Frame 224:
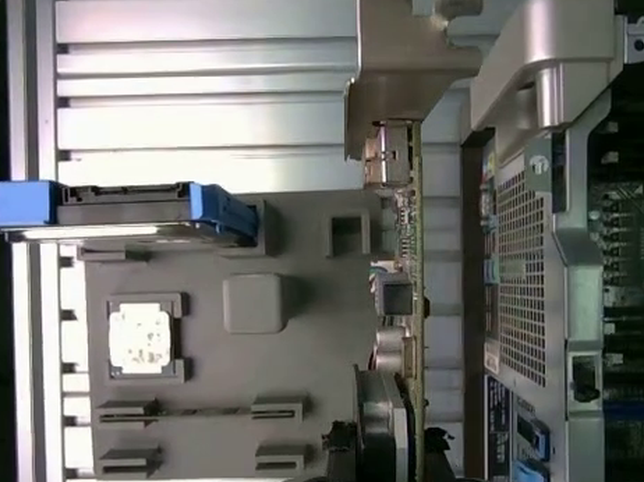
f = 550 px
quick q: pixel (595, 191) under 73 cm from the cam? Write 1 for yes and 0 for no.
1
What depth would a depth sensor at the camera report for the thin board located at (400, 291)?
14.0 cm.
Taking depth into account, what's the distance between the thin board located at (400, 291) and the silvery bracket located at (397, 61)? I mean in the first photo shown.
~5.6 cm
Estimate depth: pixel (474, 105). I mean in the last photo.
Roughly 34.3 cm from the viewpoint.
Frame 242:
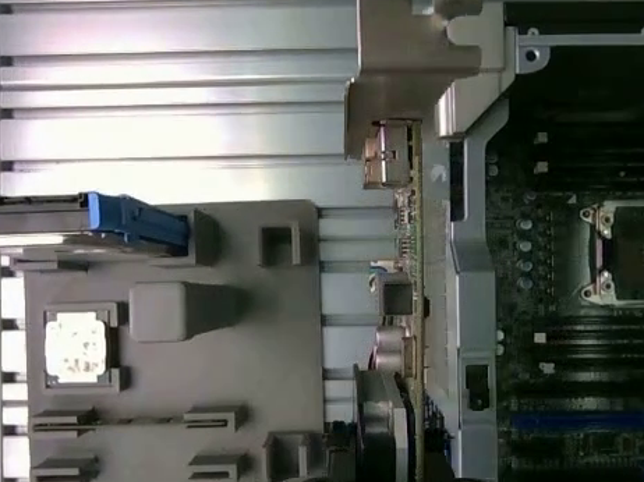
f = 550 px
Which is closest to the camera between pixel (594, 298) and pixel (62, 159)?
Going with pixel (594, 298).
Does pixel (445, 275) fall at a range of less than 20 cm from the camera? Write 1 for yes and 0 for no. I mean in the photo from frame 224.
0
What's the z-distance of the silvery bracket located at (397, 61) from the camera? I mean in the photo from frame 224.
Around 11.5 cm.
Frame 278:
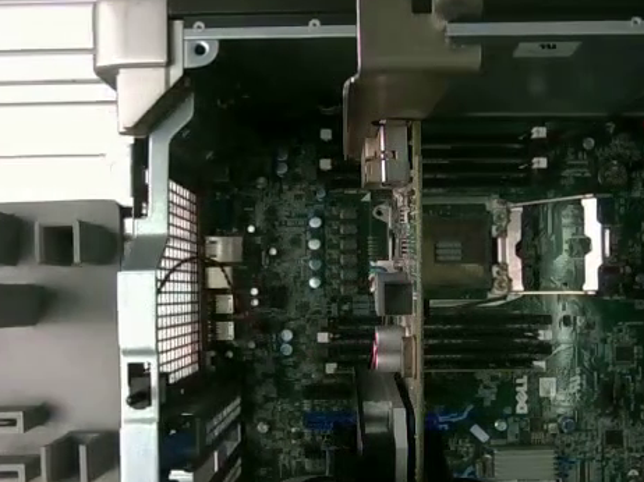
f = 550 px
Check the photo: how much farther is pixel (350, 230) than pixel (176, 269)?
Close to 6.8 cm.
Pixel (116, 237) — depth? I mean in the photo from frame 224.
Depth: 27.2 cm.
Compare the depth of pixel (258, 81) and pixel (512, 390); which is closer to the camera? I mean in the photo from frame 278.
Looks like pixel (258, 81).
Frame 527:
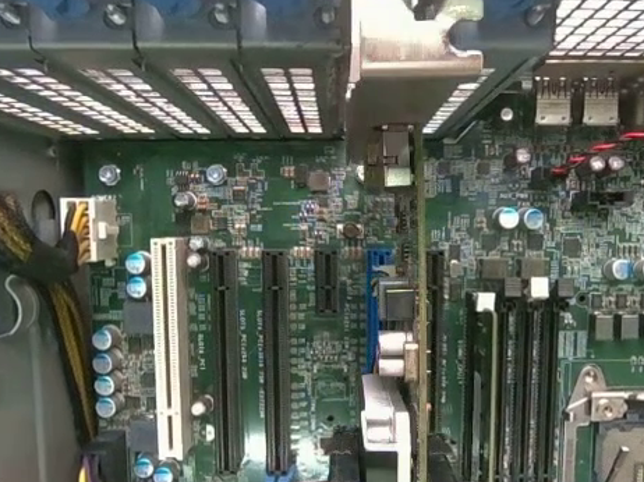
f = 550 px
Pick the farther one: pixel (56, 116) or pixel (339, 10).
Pixel (56, 116), by depth.
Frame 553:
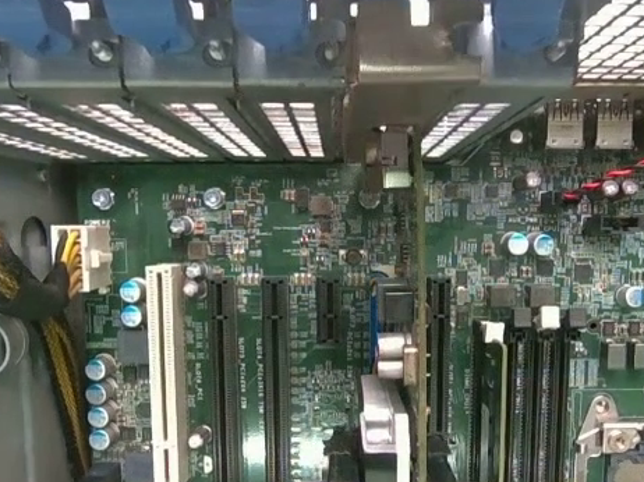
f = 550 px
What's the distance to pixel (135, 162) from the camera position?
It's roughly 21.3 cm from the lens.
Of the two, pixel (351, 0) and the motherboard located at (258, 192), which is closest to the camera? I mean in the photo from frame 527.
Pixel (351, 0) is in front.
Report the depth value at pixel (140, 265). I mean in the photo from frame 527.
It's roughly 21.3 cm from the lens.
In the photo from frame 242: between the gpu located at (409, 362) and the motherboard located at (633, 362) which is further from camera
The motherboard, I'd say.
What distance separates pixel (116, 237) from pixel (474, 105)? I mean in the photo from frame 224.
About 22.3 cm apart.
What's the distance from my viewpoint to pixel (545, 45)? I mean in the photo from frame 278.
About 27.2 cm.
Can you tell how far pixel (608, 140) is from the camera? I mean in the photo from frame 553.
Roughly 19.1 cm.
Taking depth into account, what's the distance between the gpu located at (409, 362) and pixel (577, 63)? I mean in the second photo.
19.8 cm or so.
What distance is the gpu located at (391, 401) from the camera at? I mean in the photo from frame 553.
It's roughly 13.9 cm from the lens.
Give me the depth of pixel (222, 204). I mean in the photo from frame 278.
It's roughly 38.7 cm from the lens.
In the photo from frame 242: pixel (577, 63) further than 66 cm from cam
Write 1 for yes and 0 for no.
0
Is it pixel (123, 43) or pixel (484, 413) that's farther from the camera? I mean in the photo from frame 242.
It would be pixel (123, 43).
